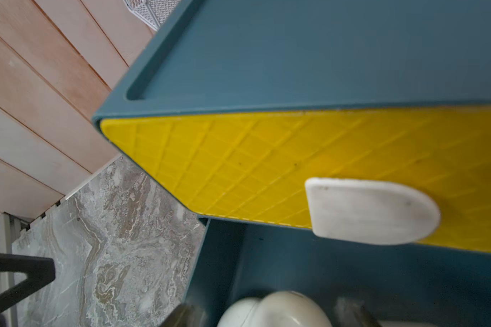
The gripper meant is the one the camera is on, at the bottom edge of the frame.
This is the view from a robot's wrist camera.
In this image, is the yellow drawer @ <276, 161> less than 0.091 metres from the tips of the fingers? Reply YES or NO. YES.
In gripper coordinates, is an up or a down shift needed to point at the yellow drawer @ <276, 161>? Up.
